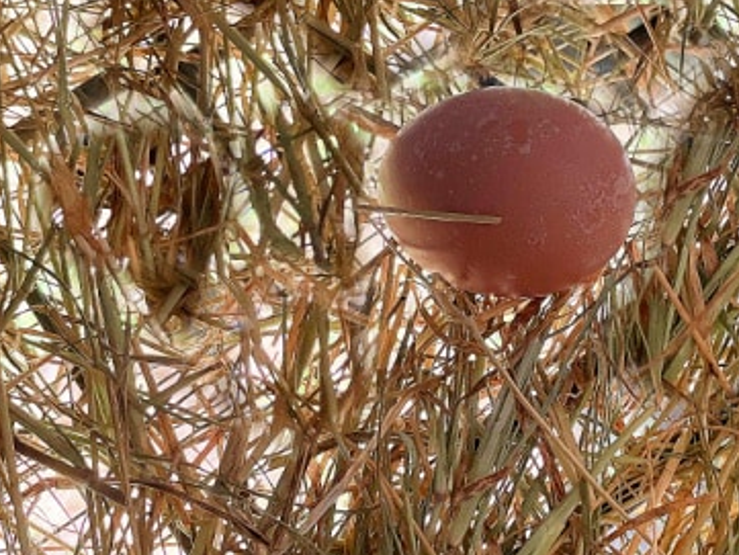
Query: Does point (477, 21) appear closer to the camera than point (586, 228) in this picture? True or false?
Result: false
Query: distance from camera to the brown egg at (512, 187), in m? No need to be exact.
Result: The camera sees the brown egg at (512, 187) at a depth of 0.49 meters.
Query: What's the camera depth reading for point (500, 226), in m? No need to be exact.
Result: From the viewpoint of this photo, point (500, 226) is 0.49 meters away.
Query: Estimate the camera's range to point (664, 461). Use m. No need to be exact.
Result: The distance between the lens and point (664, 461) is 0.56 meters.
